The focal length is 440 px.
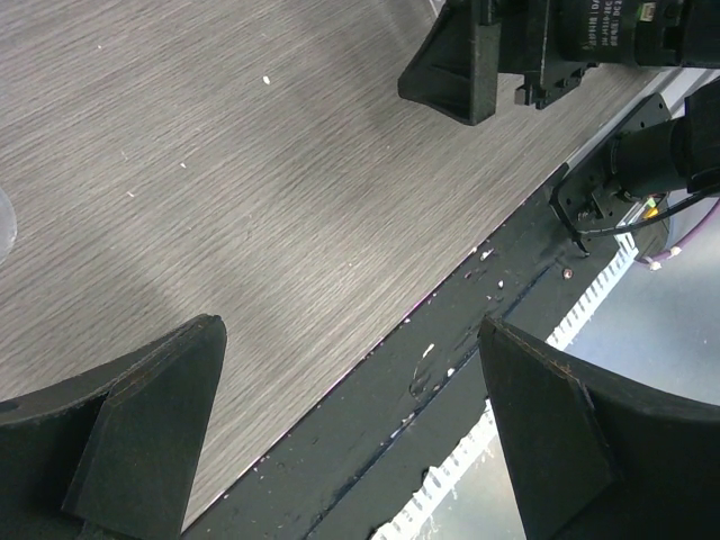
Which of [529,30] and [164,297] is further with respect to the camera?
[164,297]

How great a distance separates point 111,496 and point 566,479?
8.9 centimetres

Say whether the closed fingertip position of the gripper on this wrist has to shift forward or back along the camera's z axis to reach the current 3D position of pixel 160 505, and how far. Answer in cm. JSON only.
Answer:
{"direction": "back", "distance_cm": 4.8}

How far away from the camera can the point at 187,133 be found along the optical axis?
0.881ft

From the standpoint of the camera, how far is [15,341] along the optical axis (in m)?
0.23

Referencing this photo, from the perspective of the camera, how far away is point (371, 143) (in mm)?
322

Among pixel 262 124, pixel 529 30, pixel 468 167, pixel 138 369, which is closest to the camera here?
pixel 138 369

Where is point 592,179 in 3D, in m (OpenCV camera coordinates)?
(0.215, -0.087, 0.408)

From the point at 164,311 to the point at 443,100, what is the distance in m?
0.21

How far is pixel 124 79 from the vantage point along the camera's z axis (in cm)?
25.5

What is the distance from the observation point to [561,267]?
397mm

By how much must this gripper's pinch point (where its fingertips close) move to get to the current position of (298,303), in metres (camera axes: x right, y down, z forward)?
(-0.038, 0.002, 0.145)

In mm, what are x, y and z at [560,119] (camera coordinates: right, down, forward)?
(186, -142, 408)

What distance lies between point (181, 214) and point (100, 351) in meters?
0.09

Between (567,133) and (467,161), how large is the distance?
0.12m

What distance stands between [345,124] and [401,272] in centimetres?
11.4

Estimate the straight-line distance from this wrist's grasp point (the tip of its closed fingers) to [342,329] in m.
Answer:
0.16

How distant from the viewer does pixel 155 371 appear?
98 mm

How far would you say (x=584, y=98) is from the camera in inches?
16.66

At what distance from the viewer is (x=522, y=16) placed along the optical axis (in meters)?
0.23

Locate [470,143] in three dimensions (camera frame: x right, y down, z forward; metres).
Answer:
(0.090, -0.106, 0.361)

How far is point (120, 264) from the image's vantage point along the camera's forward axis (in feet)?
0.82

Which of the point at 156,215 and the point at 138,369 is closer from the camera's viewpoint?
the point at 138,369

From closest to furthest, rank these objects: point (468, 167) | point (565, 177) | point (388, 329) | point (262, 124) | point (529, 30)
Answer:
1. point (529, 30)
2. point (262, 124)
3. point (388, 329)
4. point (468, 167)
5. point (565, 177)

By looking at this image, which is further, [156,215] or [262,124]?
[262,124]

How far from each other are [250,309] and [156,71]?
15.5cm

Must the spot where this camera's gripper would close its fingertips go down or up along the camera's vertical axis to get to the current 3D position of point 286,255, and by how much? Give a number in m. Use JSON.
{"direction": "up", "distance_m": 0.029}
